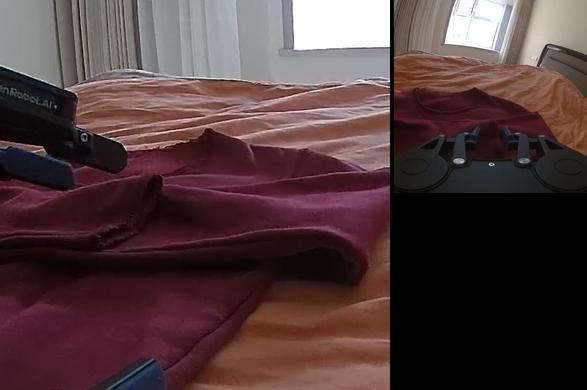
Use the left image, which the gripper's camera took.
1. i need the depth for the spot at pixel (346, 136)
Give it in centimetres. Tell me briefly.
Estimated at 53.8 cm.
2. i need the depth for the spot at pixel (298, 182)
Give it in centimetres. Tell me briefly.
Estimated at 37.3 cm.
3. i need the depth for the spot at pixel (280, 213)
Give it in centimetres. Tell me briefly.
Estimated at 29.2 cm.
4. i need the depth for the spot at pixel (124, 238)
Give it in centimetres. Tell me briefly.
Estimated at 32.8 cm.
5. i need the depth for the spot at pixel (258, 320)
Give it in centimetres. Tell me briefly.
Estimated at 23.1 cm.
6. i need the depth for the spot at pixel (217, 52)
Give it in centimetres. Tell me briefly.
Estimated at 278.3 cm.
7. How far is the spot at pixel (167, 208) from me, looking through this camera? Give it in centimetres. Tell me briefly.
35.0 cm, roughly.
